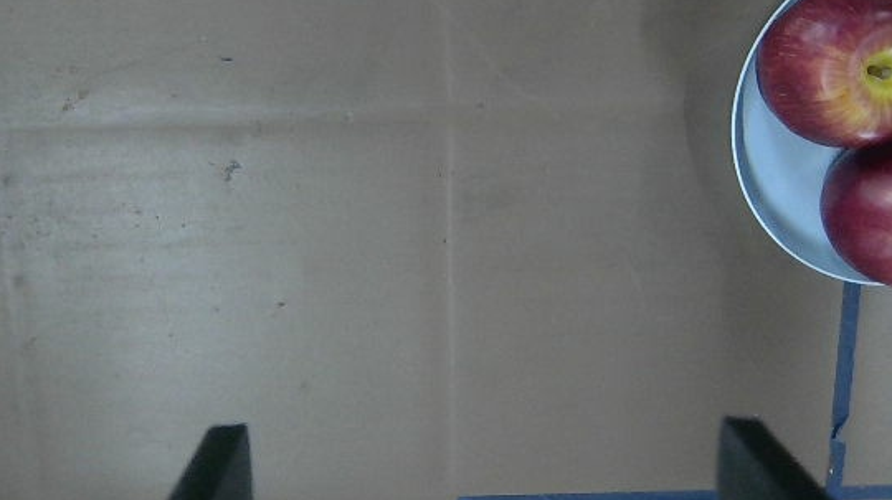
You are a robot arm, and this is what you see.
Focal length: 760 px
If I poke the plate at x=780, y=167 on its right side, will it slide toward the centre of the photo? yes
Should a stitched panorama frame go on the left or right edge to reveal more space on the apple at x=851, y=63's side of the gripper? right
